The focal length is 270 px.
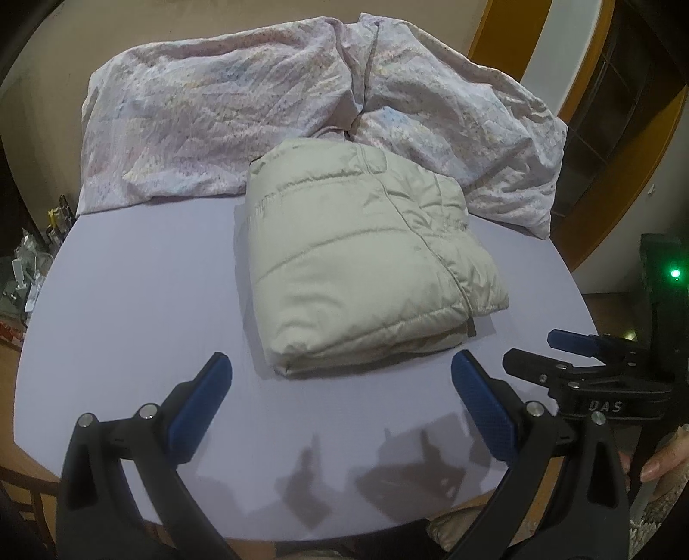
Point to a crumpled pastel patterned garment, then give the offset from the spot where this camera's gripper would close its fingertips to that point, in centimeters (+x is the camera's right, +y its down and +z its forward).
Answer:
(241, 121), offset (-16.5, -30.0, 21.9)

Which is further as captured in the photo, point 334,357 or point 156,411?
point 334,357

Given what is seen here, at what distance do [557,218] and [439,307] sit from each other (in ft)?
5.512

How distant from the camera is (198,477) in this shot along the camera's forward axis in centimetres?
18.2

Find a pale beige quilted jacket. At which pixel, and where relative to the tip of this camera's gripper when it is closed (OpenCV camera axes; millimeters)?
(362, 263), offset (18, -53, 113)

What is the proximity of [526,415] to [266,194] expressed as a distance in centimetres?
31.1

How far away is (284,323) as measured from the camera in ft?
0.773

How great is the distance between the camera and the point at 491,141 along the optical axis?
406 mm

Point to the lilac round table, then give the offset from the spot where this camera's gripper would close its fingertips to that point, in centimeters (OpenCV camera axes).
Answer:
(142, 302), offset (-26.6, -1.0, 14.5)

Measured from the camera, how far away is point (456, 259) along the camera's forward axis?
26.8cm

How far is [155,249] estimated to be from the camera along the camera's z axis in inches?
12.81

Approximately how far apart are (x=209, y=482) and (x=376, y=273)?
273 mm

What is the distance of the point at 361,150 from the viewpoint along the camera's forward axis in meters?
0.334

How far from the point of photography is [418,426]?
10.37 inches

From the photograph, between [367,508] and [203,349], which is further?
[203,349]

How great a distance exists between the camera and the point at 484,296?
281mm

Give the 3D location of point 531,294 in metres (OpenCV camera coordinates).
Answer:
(0.381, 0.022, 0.435)

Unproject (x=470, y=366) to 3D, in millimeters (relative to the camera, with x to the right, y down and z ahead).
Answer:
(53, 35, 97)

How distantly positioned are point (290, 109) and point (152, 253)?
0.320 m

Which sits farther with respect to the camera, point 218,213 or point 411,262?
point 218,213
